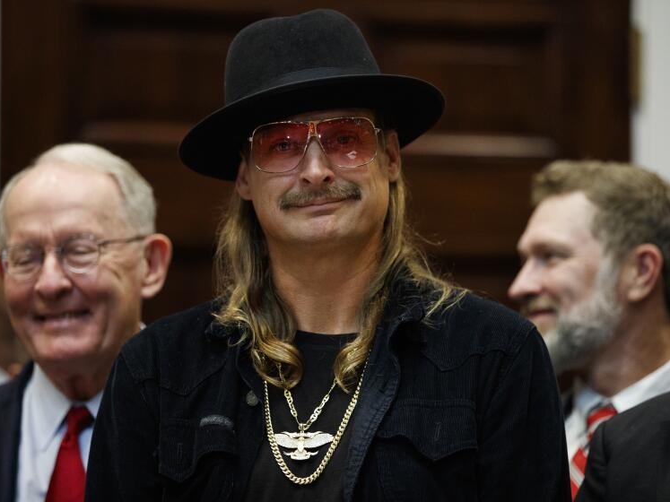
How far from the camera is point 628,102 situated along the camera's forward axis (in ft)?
26.6

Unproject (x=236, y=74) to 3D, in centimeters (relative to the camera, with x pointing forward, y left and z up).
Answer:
(476, 21, 38)

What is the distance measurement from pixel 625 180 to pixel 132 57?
1986 mm

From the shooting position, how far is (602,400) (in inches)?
248

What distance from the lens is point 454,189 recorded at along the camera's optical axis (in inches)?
314

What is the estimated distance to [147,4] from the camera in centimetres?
771

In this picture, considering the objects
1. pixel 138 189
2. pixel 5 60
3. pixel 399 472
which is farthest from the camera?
pixel 5 60

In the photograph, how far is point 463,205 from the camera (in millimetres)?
7978

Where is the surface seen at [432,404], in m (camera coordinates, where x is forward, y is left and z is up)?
(4.34, -0.19, -0.30)

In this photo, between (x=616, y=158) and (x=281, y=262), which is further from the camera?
(x=616, y=158)

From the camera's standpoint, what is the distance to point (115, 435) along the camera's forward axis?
455cm

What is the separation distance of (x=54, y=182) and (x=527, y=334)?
1.83 meters

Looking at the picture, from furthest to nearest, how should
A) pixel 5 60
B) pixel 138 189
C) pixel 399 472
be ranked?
pixel 5 60, pixel 138 189, pixel 399 472

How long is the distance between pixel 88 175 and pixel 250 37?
4.26 feet

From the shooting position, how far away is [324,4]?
25.8ft

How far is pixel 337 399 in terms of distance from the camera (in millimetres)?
4453

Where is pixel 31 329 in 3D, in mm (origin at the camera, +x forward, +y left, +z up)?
(5744, 782, -202)

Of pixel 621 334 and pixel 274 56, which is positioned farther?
pixel 621 334

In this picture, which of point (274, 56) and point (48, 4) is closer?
point (274, 56)

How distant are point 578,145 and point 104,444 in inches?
149

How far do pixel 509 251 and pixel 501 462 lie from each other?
3.71m

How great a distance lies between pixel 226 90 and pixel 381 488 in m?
1.06

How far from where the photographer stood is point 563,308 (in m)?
6.57
